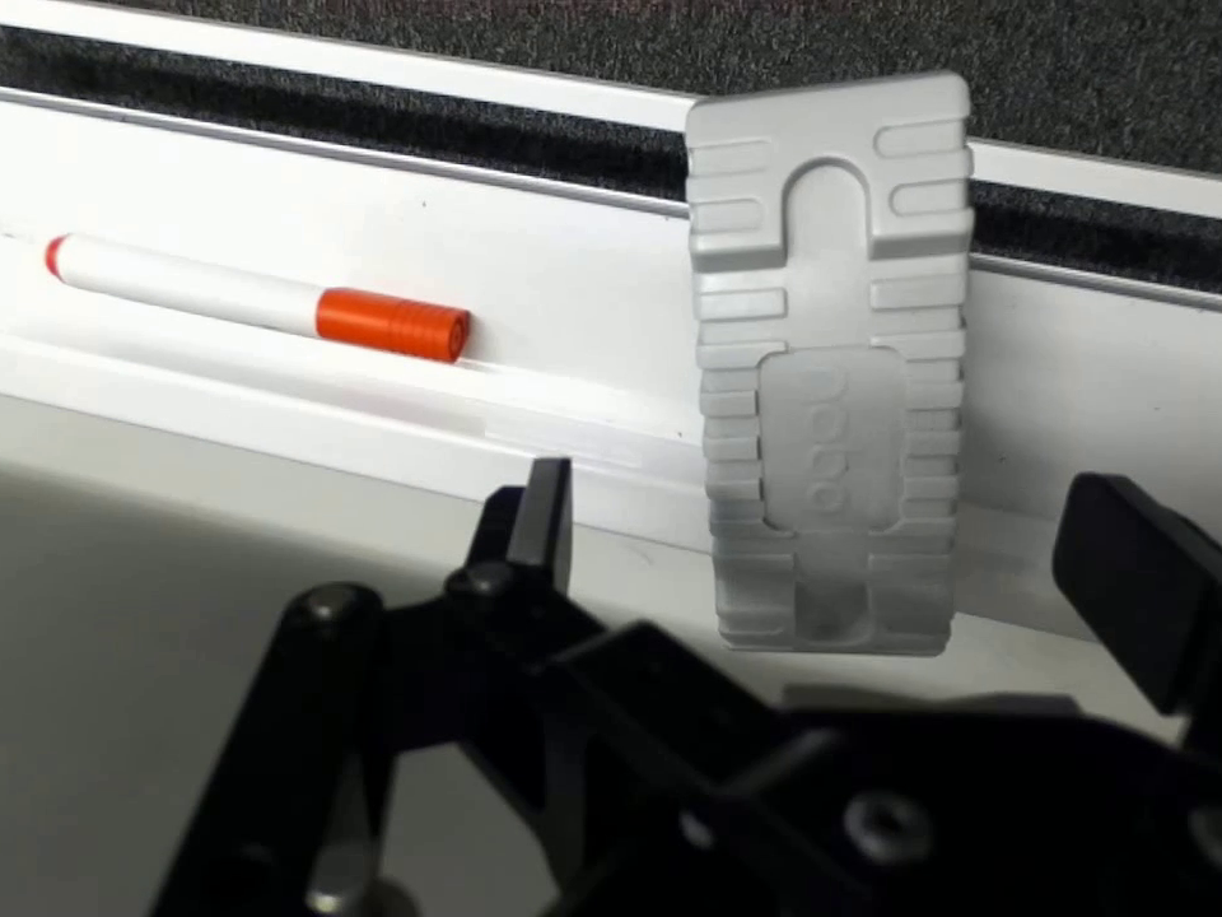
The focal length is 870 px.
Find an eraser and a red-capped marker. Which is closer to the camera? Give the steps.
Eraser: pixel (829, 383), depth ≈ 17.7 cm
Red-capped marker: pixel (257, 297), depth ≈ 26.6 cm
Compare the depths: 17.7 < 26.6
Closer to the camera: eraser
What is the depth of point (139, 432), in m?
0.719
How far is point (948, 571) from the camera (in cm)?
19.0
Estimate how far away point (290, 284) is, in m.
0.267
